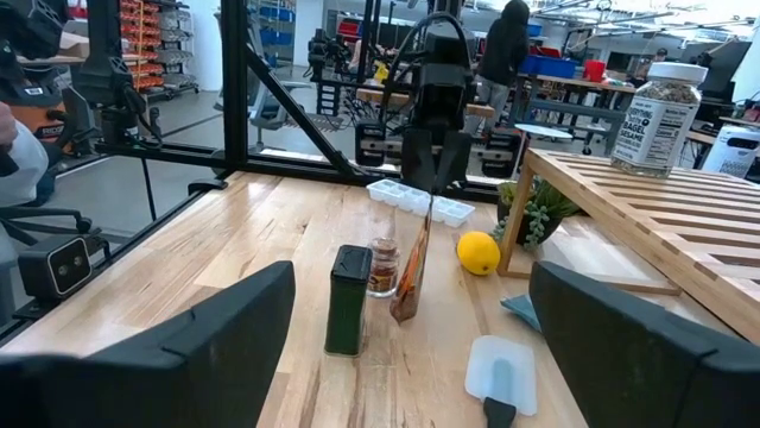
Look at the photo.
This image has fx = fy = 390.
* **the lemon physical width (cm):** 5.3
